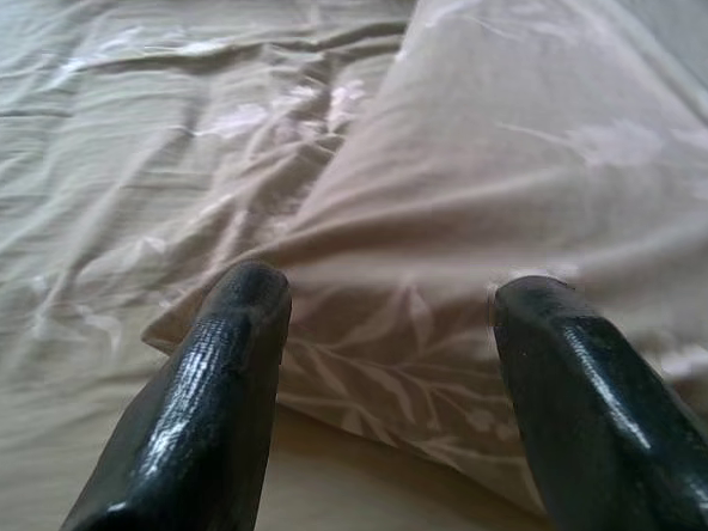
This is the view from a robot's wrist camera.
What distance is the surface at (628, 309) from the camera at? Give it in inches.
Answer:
Looks like 8.5 in.
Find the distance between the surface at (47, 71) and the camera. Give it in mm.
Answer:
Maybe 545 mm.
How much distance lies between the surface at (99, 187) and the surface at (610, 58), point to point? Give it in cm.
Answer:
It comes to 43.8 cm.
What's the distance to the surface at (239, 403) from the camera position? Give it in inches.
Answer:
2.5 in.
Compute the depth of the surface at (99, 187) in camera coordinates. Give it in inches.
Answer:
It's 16.9 in away.
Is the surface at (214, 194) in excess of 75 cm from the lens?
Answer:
no
